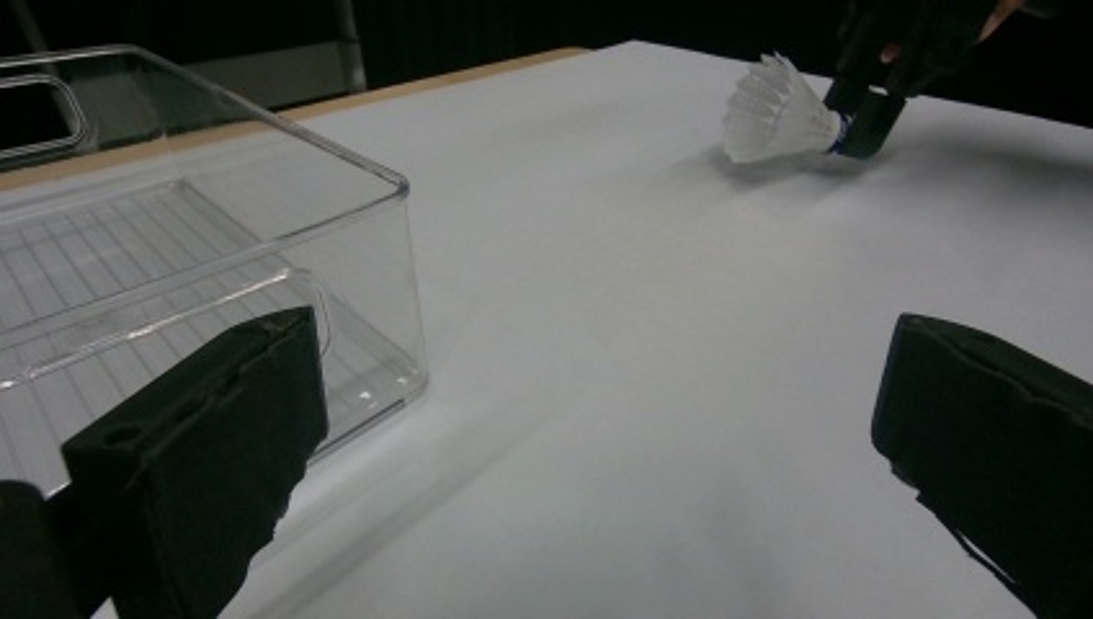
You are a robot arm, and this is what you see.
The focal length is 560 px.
Before the grasp: does the white shuttlecock fit within a 4 centimeters grip aperture? Write 1 for yes and 0 for no.
0

So how far away from us is the white shuttlecock in this picture?
~34.1 centimeters

